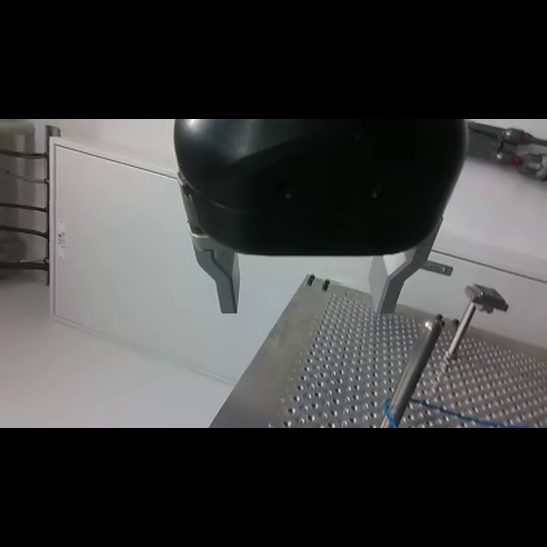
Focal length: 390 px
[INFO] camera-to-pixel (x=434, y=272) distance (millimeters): 1140
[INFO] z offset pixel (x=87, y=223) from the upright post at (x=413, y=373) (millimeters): 1129
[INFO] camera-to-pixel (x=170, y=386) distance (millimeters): 1377
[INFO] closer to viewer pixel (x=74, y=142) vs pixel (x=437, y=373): pixel (x=437, y=373)
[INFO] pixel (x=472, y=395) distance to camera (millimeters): 493
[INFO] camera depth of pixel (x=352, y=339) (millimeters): 555
